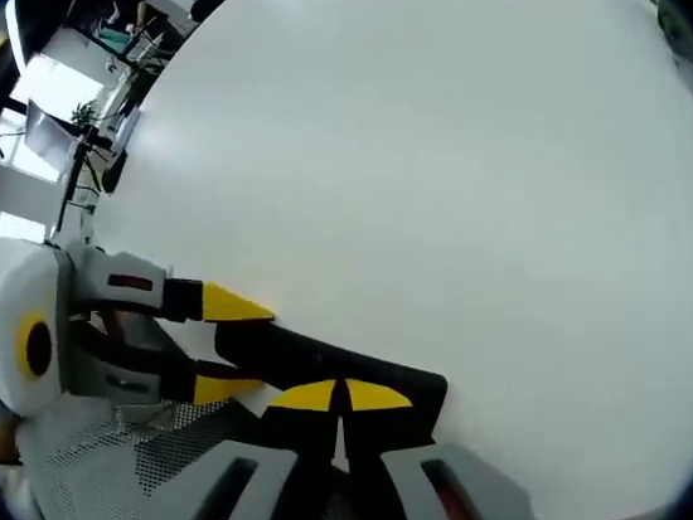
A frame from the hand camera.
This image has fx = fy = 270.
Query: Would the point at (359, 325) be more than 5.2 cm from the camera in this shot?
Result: Yes.
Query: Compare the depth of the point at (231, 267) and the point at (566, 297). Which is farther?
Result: The point at (231, 267).
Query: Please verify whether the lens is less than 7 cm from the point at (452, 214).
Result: No.
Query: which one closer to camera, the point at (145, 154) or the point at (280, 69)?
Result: The point at (280, 69).
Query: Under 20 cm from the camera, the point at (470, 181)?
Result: Yes.
